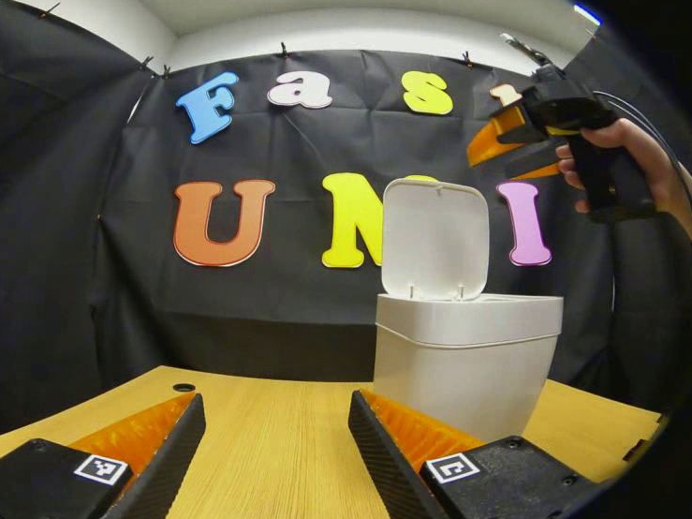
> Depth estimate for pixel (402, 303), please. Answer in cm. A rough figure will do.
31 cm
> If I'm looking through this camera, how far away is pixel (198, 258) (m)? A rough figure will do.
0.75 m
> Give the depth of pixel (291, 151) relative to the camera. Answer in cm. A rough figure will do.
85 cm
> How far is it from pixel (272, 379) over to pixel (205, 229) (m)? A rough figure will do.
0.50 m
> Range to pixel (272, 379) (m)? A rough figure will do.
0.69 m
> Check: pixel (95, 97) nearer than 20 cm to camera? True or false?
False
